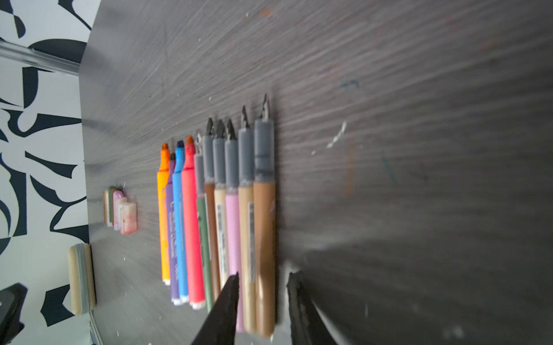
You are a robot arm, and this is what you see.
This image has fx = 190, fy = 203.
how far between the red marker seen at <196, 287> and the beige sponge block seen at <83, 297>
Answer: 63.1 cm.
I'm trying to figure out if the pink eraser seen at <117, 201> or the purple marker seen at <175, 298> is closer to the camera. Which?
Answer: The purple marker.
